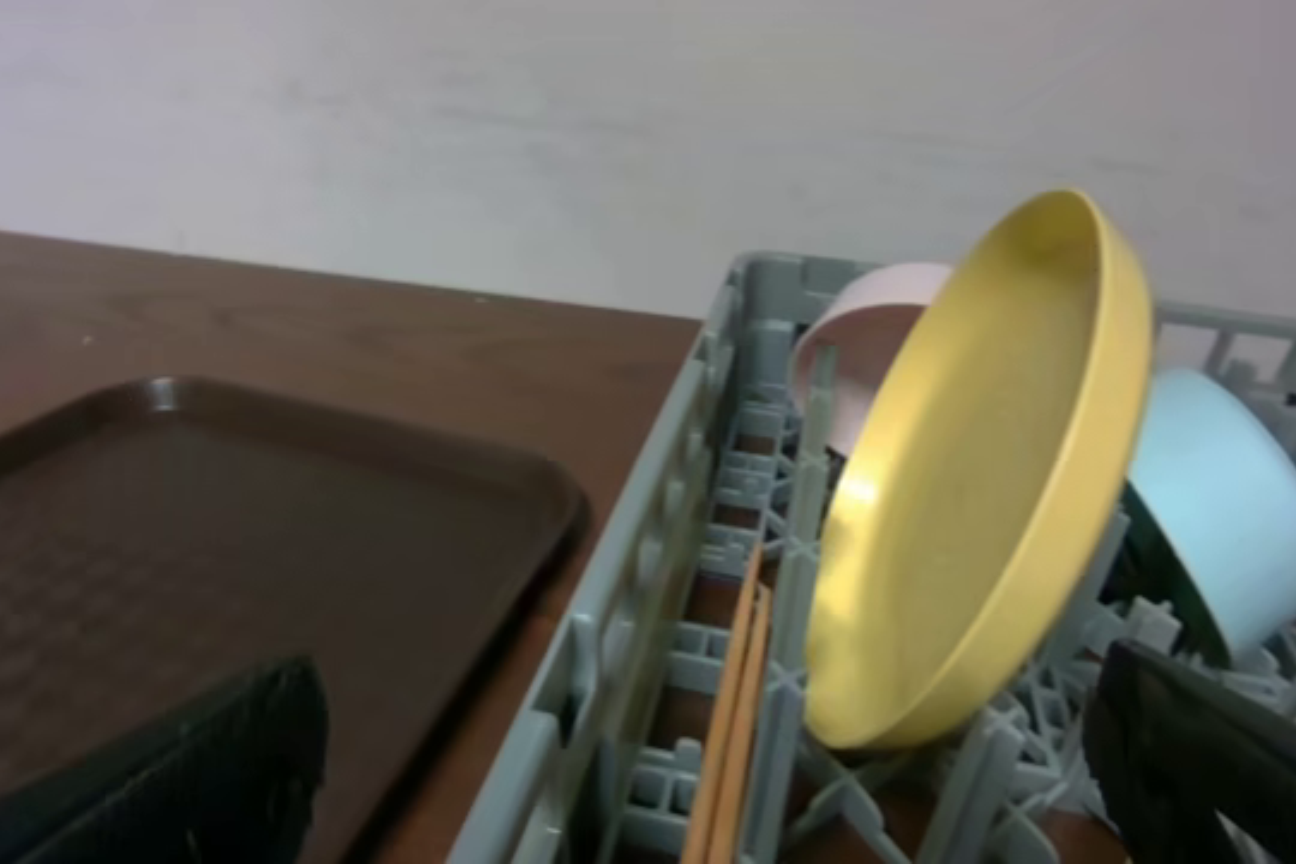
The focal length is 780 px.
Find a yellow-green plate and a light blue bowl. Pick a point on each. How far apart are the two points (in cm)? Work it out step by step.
Yellow-green plate: at (975, 481), depth ~ 27.2 cm
Light blue bowl: at (1232, 519), depth ~ 26.0 cm
Difference across the image ~ 8.4 cm
Depth difference = 27.2 - 26.0 = 1.2 cm
Distance = sqrt(difference across the image**2 + depth difference**2) = sqrt(8.4**2 + 1.2**2) = 8.5 cm
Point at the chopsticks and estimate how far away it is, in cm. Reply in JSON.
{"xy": [738, 718], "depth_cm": 27.4}
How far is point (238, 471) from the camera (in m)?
0.408
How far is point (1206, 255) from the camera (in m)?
0.545
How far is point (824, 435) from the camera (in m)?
0.337
